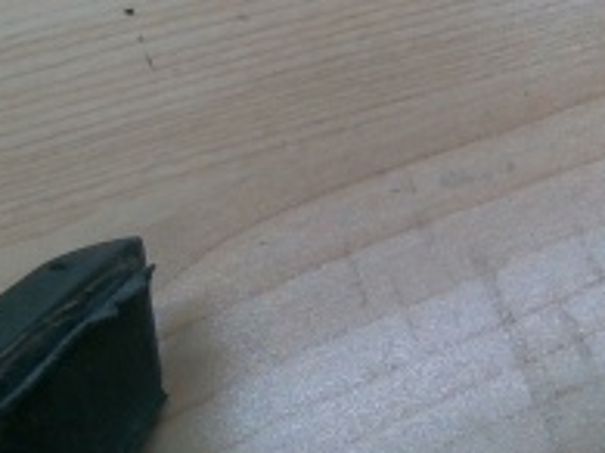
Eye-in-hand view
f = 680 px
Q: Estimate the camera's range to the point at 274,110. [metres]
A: roughly 0.119m
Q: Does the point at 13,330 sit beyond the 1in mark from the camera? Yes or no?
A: yes
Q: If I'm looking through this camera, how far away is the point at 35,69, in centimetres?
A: roughly 13.1cm
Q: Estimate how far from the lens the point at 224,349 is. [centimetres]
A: roughly 10.2cm
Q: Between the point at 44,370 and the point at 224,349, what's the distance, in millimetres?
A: roughly 37mm
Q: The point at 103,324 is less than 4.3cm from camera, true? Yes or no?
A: no
